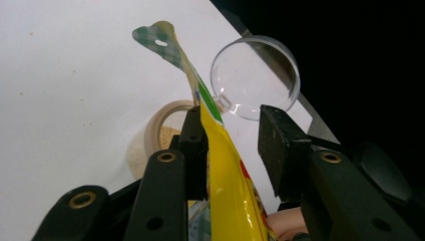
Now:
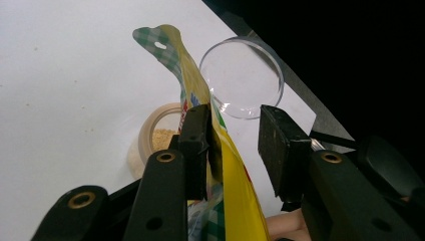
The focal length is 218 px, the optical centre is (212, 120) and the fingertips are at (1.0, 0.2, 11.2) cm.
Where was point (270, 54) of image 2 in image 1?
[288, 55]
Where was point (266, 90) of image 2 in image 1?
[277, 92]
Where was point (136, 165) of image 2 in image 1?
[137, 162]
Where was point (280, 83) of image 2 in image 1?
[293, 86]
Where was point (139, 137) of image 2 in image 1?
[145, 133]
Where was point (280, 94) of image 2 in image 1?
[294, 97]
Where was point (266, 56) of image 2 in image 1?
[283, 57]
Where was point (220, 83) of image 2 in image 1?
[231, 83]
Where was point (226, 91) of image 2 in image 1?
[236, 91]
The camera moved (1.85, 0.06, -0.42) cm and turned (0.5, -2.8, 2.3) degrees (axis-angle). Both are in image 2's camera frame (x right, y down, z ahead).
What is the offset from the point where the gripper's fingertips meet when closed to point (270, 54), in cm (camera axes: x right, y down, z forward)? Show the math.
In image 1: (288, 55)
Lens distortion: small
Without the rotation = (288, 55) rotated by (-0.5, 2.8, -2.3) degrees = (297, 53)
Shift in x = 297 − 270 = 27 px
Pixels from centre = 297 − 212 = 85 px
Depth = (focal length × move right − pixels from centre × move ahead) ÷ shift = (218 × 1.85 − 85 × (-0.42)) ÷ 27 = (403.3 − (-35.7)) ÷ 27 = 439 ÷ 27 = 16.3 cm
Right of the camera = (x − centre x) × depth ÷ focal length = (270 − 212) × 16.3 ÷ 218 = 4.3 cm
Down from the camera = (y − centre y) × depth ÷ focal length = (54 − 120) × 16.3 ÷ 218 = -4.9 cm
From the fingertips = (right, down, depth) − fingertips = (4.3, -4.9, 16.3) − (1.0, 0.2, 11.2) = (3.3, -5.1, 5.1) cm
Is that point where the fingertips would close? no
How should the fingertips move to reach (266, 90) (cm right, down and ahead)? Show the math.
In image 1: (277, 92)
Lens distortion: small
Without the rotation = (277, 92) rotated by (-0.5, 2.8, -2.3) degrees = (288, 91)
Shift in x = 288 − 266 = 22 px
Pixels from centre = 288 − 212 = 76 px
Depth = (focal length × move right − pixels from centre × move ahead) ÷ shift = (218 × 1.85 − 76 × (-0.42)) ÷ 22 = (403.3 − (-31.92)) ÷ 22 = 435.22 ÷ 22 = 19.8 cm
Right of the camera = (x − centre x) × depth ÷ focal length = (266 − 212) × 19.8 ÷ 218 = 4.9 cm
Down from the camera = (y − centre y) × depth ÷ focal length = (90 − 120) × 19.8 ÷ 218 = -2.7 cm
From the fingertips = (right, down, depth) − fingertips = (4.9, -2.7, 19.8) − (1.0, 0.2, 11.2) = (3.9, -2.9, 8.6) cm
Is that point where the fingertips would close? no
